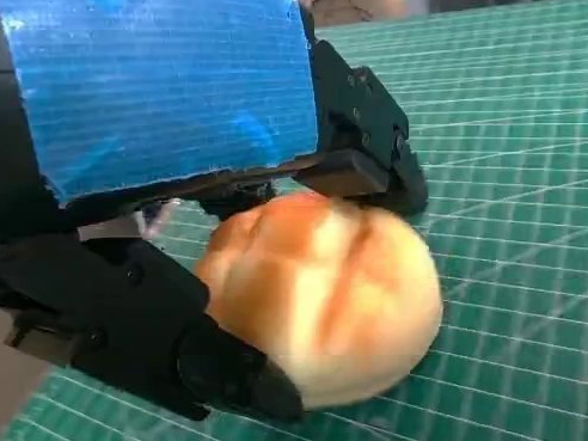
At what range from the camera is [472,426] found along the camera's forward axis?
12.6 cm

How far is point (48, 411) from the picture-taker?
0.183 m

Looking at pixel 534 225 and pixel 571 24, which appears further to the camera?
pixel 571 24

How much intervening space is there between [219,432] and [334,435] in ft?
0.130

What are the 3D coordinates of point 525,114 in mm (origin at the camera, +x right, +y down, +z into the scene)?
(105, -48, 209)

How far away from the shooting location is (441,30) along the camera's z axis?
28.9 centimetres

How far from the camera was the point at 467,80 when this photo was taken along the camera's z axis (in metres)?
0.243

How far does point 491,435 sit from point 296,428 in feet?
0.190

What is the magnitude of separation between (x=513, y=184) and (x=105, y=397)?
17.9 cm

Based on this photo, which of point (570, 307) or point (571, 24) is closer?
point (570, 307)

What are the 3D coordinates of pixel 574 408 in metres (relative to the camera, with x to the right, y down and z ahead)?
(0.076, 0.051, 0.120)

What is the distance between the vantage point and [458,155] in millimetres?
206

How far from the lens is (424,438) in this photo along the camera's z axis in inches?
5.07

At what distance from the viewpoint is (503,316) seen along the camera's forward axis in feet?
0.480

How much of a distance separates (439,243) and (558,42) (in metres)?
0.144

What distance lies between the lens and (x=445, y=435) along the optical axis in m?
0.127

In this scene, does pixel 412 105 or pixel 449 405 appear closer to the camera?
pixel 449 405
